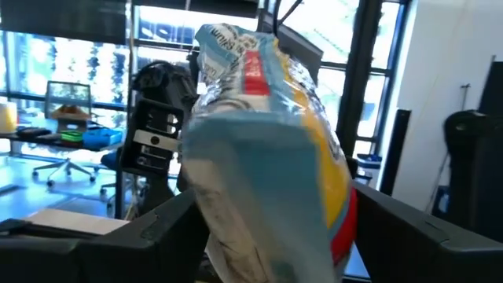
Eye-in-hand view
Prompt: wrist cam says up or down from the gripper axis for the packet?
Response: up

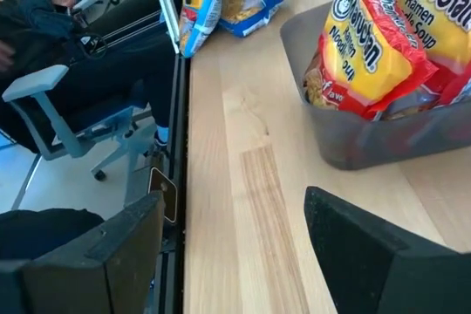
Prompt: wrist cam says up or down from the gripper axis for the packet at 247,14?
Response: up

